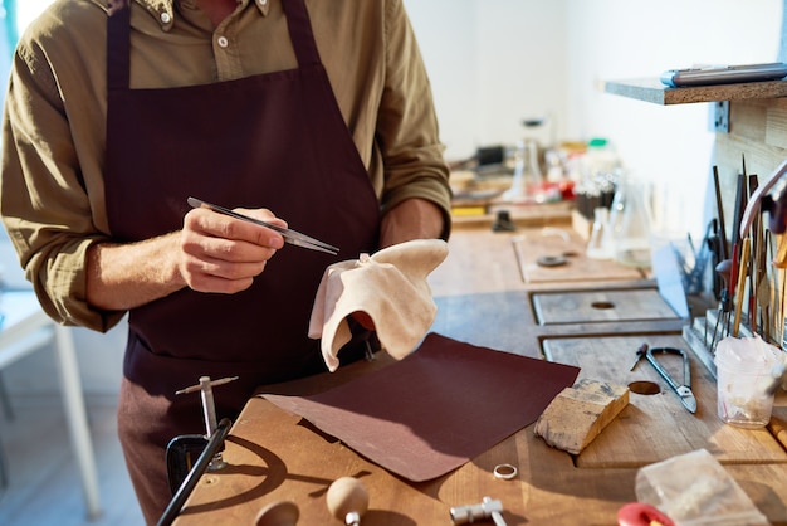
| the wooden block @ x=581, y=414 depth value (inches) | 43.1 |
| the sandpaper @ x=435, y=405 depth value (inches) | 46.7 |
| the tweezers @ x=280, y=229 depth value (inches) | 44.1 |
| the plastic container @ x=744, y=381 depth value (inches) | 43.4 |
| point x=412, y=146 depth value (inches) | 57.1 |
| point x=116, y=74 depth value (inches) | 50.5 |
